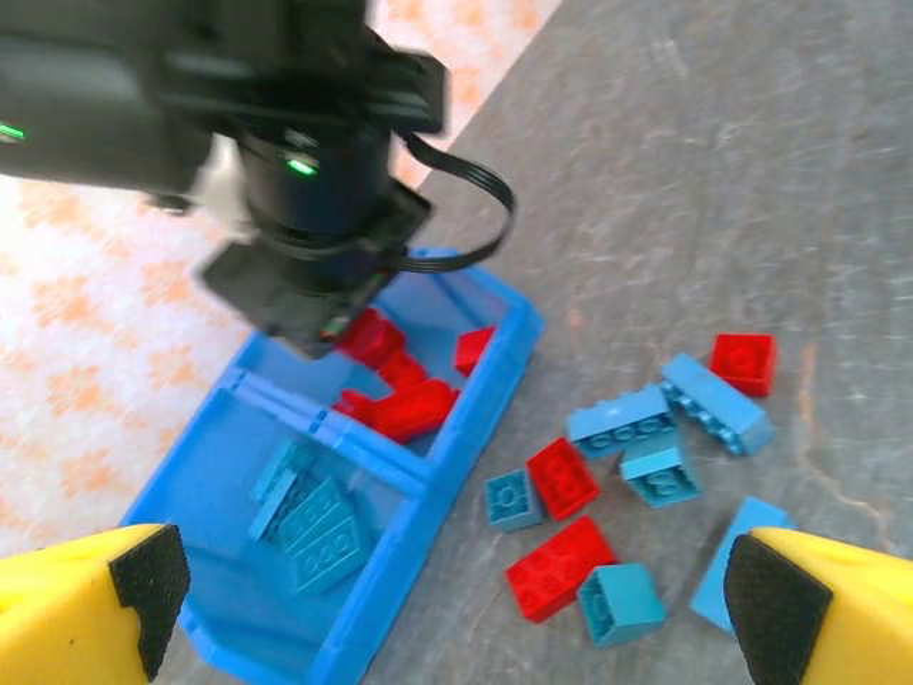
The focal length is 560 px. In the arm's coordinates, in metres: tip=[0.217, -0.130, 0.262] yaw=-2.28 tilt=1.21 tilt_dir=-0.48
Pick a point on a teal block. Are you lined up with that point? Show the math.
Teal block: pixel (340, 550)
Going straight down, the gripper lands: below the picture
Error right in the picture ~ -0.257 m
Error up in the picture ~ 0.122 m
Picture right, in the arm's axes = (cos(yaw), sin(yaw)) = (cos(-2.28), sin(-2.28)) = (-0.651, -0.759)
Picture up, in the arm's axes = (-sin(yaw), cos(yaw)) = (0.759, -0.651)
Move = error right * picture right + error up * picture up = -0.257 * (-0.651, -0.759) + 0.122 * (0.759, -0.651) = (0.260, 0.116) m
Goal = tip + move = (0.217, -0.130) + (0.260, 0.116) = (0.477, -0.014) m
Distance to move = sqrt(0.260**2 + 0.116**2) = 0.285 m
Lined up (within 0.02 m)? 0.285 >= 0.02, so no
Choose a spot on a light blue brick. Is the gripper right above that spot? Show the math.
Light blue brick: pixel (622, 607)
Going straight down, the gripper lands: below the picture
Error right in the picture ~ -0.044 m
Error up in the picture ~ 0.049 m
Picture right, in the arm's axes = (cos(yaw), sin(yaw)) = (cos(-2.28), sin(-2.28)) = (-0.651, -0.759)
Picture up, in the arm's axes = (-sin(yaw), cos(yaw)) = (0.759, -0.651)
Move = error right * picture right + error up * picture up = -0.044 * (-0.651, -0.759) + 0.049 * (0.759, -0.651) = (0.066, 0.001) m
Goal = tip + move = (0.217, -0.130) + (0.066, 0.001) = (0.283, -0.129) m
Distance to move = sqrt(0.066**2 + 0.001**2) = 0.066 m
Lined up (within 0.02 m)? 0.066 >= 0.02, so no
